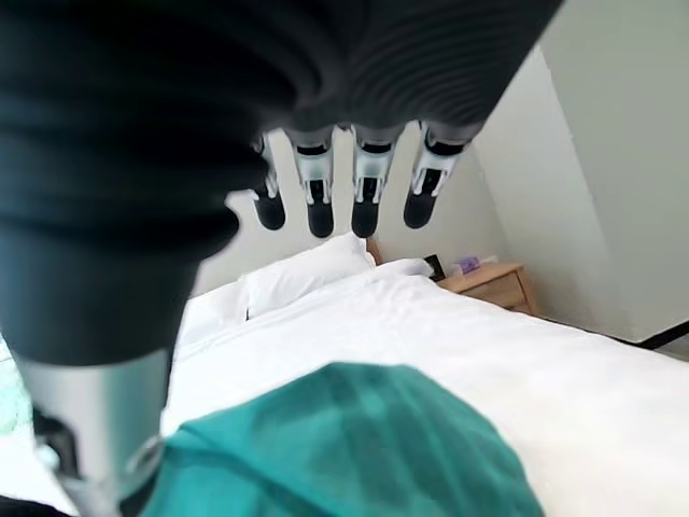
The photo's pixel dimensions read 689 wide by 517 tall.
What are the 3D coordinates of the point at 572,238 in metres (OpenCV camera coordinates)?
(0.893, -0.133, 1.249)

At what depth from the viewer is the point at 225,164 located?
0.187ft

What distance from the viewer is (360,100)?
0.08 meters

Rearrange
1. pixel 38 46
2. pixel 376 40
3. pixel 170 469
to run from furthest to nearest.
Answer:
pixel 170 469
pixel 376 40
pixel 38 46

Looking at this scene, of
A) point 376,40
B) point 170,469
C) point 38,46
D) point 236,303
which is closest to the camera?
point 38,46

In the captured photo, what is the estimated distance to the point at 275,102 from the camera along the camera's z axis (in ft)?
0.19

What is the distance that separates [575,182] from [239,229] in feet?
4.60

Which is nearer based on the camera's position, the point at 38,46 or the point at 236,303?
the point at 38,46

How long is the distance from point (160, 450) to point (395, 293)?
0.71m

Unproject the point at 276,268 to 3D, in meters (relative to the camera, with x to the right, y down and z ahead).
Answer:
(-0.212, -0.025, 1.375)

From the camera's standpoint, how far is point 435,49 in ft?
0.22

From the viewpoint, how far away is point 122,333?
0.06 meters

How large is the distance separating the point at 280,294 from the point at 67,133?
1.28m

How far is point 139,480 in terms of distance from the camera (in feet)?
0.21

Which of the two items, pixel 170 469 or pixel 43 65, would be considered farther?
pixel 170 469

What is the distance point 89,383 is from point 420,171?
0.13m

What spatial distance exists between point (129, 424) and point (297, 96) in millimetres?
67

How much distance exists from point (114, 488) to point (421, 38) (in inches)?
3.91

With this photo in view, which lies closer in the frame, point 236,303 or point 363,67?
point 363,67

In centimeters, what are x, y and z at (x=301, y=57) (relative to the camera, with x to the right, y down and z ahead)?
(-0.4, -3.6, 5.6)

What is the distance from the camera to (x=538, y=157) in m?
1.25

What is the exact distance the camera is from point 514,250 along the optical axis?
1.60 metres

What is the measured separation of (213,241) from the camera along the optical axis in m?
0.06
